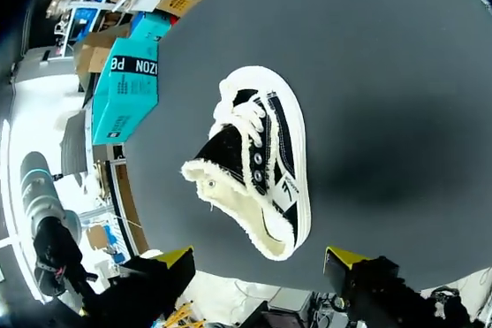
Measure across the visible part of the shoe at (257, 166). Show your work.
Actual size ~ 15.2 cm
Opposite edges: (220, 208), (302, 117)
Apparent size = sqrt((302 - 220)**2 + (208 - 117)**2) = 122 px
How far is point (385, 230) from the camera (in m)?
0.19
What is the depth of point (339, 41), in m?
0.18
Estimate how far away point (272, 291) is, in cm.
134.0
